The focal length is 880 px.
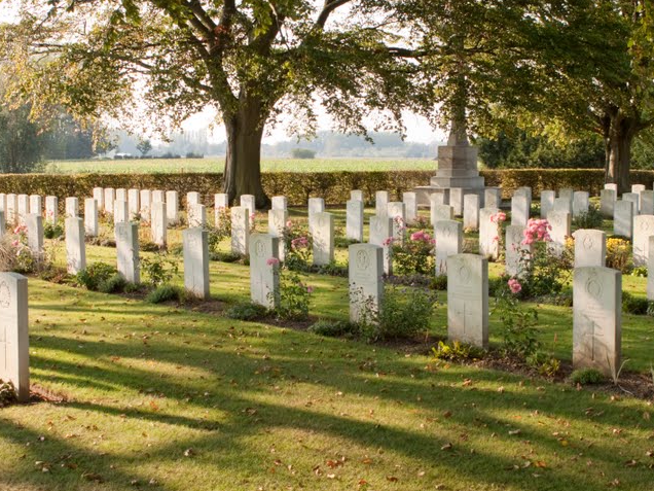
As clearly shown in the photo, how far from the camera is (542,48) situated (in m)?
20.7

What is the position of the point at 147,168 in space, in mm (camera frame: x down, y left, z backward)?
(-4817, 11215, -54969)

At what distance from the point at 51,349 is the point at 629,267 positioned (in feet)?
27.8

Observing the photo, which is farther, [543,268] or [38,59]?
[38,59]

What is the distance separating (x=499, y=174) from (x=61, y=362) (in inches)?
1104

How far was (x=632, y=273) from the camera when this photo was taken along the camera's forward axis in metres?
12.6

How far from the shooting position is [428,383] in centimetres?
705

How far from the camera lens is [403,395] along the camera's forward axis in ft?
22.0

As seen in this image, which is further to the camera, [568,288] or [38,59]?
[38,59]

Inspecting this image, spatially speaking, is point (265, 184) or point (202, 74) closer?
point (202, 74)

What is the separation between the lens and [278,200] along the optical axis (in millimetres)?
16424

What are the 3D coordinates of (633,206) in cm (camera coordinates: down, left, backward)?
(-79, -621, -1802)

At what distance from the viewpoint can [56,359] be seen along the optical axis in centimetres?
786

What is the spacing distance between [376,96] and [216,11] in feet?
15.8

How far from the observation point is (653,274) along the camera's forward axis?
402 inches

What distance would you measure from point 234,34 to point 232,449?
1698 cm

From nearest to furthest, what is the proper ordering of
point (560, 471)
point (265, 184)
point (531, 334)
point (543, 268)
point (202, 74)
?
1. point (560, 471)
2. point (531, 334)
3. point (543, 268)
4. point (202, 74)
5. point (265, 184)

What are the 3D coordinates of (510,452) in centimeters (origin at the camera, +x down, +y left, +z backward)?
(128, -114, -549)

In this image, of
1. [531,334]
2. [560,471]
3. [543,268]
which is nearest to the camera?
[560,471]

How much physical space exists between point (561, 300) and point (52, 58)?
58.5 feet

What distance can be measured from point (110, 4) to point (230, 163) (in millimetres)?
5217

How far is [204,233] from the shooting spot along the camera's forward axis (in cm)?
1067

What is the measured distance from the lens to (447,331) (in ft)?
27.9
